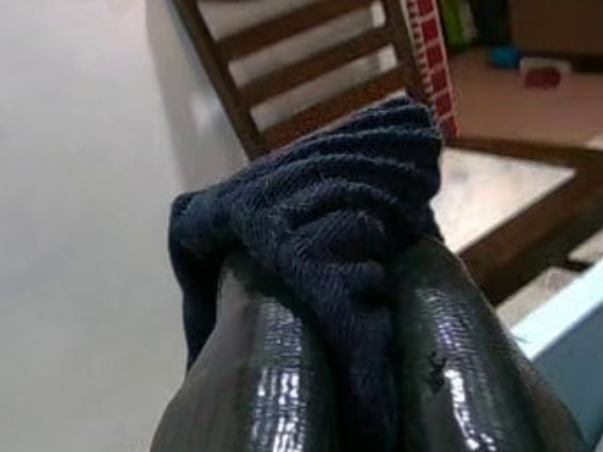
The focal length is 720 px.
The real-world distance between the spot at (x=184, y=172) and the spot at (x=328, y=2) is approximately 38.3 centimetres.
Relative to the spot at (x=368, y=212), the spot at (x=328, y=2) is further back by 112.8 centimetres.
The difference in camera distance, the spot at (x=391, y=111) minus the spot at (x=351, y=326), is 2.8 centimetres.
The image puts the spot at (x=184, y=172) at a depth of 115.1 centimetres.
